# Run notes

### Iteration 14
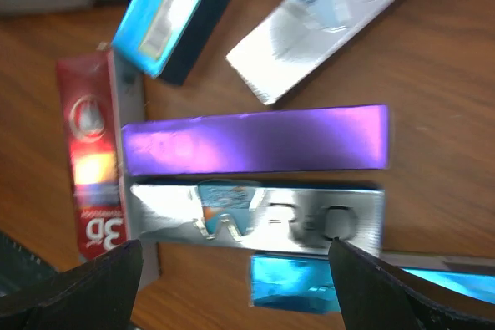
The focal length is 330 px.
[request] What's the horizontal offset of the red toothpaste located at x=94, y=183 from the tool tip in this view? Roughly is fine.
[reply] Left by 117 mm.
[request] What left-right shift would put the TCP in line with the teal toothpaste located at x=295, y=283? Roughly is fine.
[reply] Right by 42 mm.
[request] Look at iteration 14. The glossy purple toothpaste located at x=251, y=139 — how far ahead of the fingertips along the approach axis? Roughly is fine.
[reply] 96 mm.
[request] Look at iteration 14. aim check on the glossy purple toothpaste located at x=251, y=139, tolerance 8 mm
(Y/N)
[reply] N.

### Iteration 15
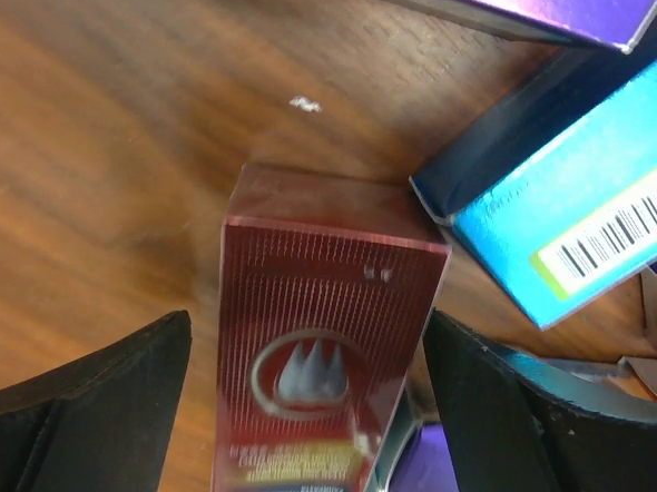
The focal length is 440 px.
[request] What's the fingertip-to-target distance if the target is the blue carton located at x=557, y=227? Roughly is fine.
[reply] 80 mm.
